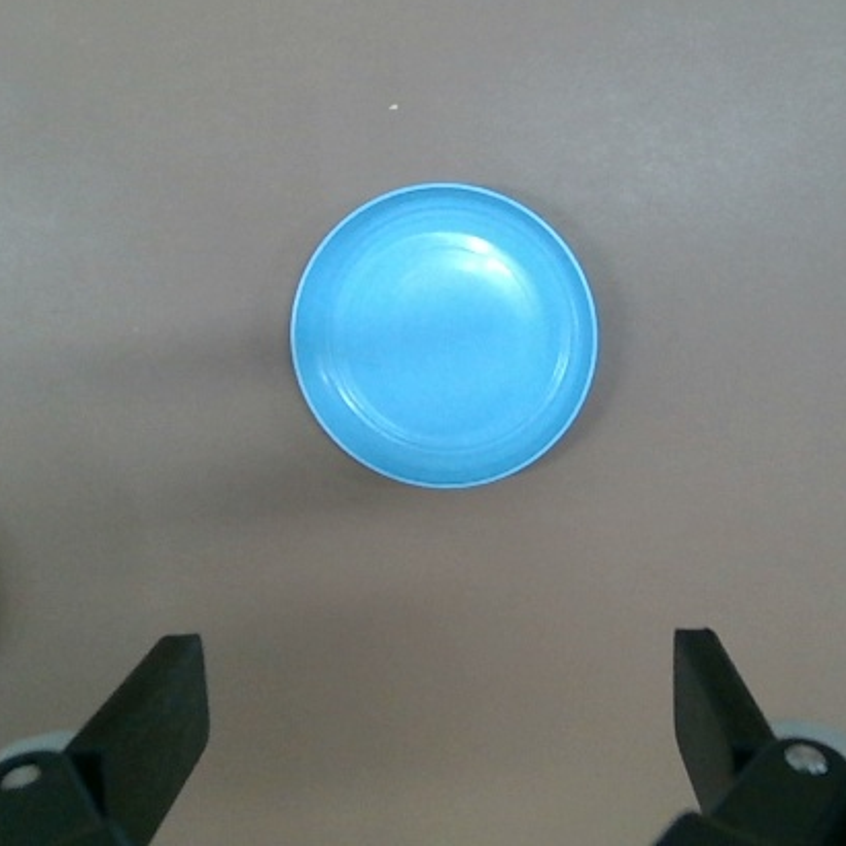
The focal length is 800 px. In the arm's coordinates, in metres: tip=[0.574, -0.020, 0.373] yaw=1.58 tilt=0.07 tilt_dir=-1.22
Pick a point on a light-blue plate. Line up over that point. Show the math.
Light-blue plate: pixel (443, 320)
Where the gripper would land: (508, 367)
Error right in the image ≈ -0.043 m
Error up in the image ≈ 0.032 m
Image right, in the arm's axes = (cos(yaw), sin(yaw)) = (cos(1.58), sin(1.58)) = (-0.009, 1.000)
Image up, in the arm's axes = (-sin(yaw), cos(yaw)) = (-1.000, -0.009)
Move = error right × image right + error up × image up = -0.043 × (-0.009, 1.000) + 0.032 × (-1.000, -0.009) = (-0.032, -0.043) m
Target = tip + move = (0.574, -0.020) + (-0.032, -0.043) = (0.542, -0.063) m
Length of the move = √((-0.032)² + (-0.043)²) = 0.054 m
Lined up before the move (within 0.02 m)? 0.054 ≥ 0.02, so no
